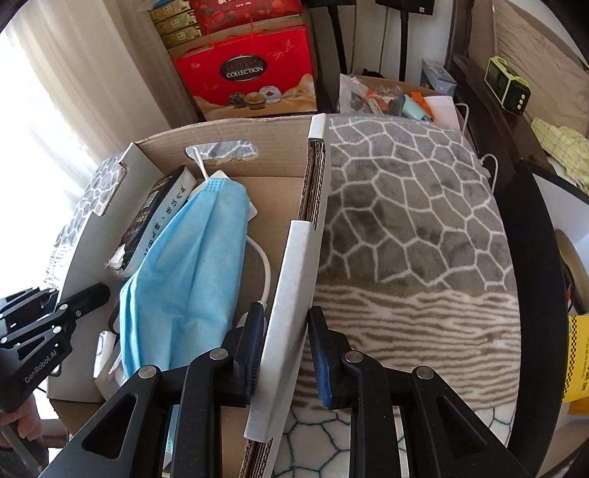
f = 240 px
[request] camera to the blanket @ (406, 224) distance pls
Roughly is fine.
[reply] 18 cm
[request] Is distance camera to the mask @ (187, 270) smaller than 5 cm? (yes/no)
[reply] No
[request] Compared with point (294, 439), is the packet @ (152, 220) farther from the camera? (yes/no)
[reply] Yes
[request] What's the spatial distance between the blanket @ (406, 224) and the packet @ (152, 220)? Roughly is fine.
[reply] 20 cm
